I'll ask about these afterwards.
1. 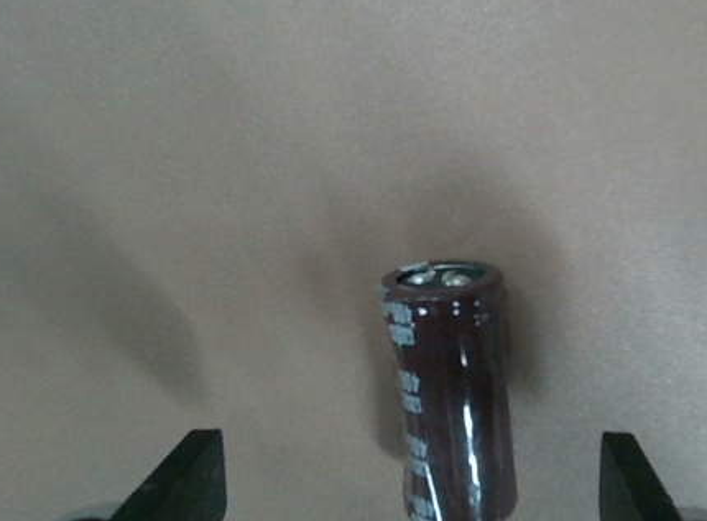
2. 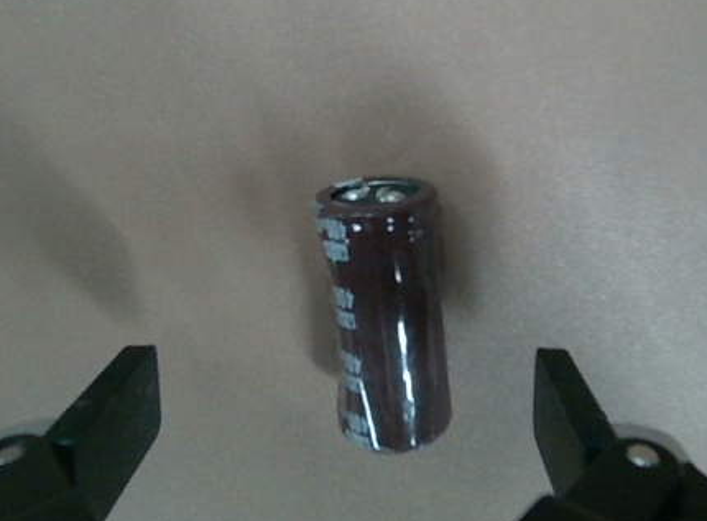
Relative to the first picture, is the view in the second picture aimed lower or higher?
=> lower
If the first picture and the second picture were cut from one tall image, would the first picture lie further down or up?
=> up
